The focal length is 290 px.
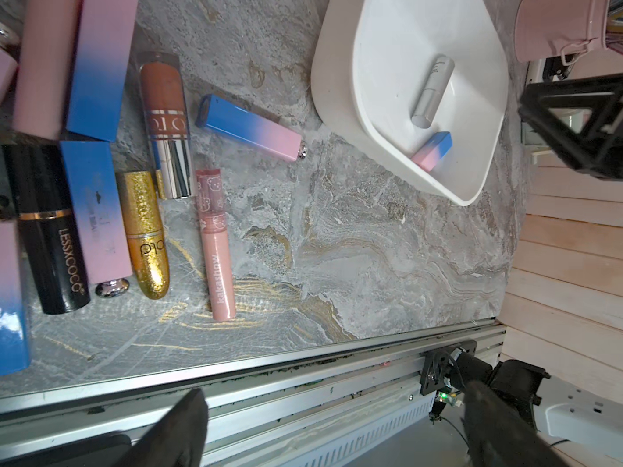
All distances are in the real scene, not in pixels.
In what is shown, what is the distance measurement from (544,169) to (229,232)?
809mm

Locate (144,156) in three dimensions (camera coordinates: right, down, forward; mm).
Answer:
(-99, -43, 186)

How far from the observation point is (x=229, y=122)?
0.19 meters

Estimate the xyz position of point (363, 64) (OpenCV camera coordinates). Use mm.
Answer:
(49, -147, 267)

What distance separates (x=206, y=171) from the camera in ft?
0.64

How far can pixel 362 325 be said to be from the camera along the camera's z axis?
343 mm

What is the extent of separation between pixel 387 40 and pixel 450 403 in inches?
21.89

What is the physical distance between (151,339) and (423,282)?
336mm

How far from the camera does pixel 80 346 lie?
0.609 feet

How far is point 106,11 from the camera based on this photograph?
0.486ft

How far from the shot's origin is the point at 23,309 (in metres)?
0.15

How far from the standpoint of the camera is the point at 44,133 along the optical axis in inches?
5.81

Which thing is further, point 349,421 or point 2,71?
point 349,421

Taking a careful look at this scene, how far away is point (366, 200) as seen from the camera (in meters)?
0.31

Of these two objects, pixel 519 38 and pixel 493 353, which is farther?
pixel 493 353

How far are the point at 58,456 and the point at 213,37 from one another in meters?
0.26

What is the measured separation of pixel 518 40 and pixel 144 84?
0.54 m

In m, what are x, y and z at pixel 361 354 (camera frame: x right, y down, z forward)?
(0.061, 0.137, 0.353)

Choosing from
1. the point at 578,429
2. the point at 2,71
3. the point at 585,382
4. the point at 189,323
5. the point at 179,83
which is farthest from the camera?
the point at 585,382

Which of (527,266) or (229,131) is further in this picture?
(527,266)

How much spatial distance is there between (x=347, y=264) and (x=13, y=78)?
0.847 feet

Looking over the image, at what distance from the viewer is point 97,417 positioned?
20.0 cm

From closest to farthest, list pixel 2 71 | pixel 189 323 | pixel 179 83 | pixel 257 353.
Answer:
pixel 2 71 → pixel 179 83 → pixel 189 323 → pixel 257 353
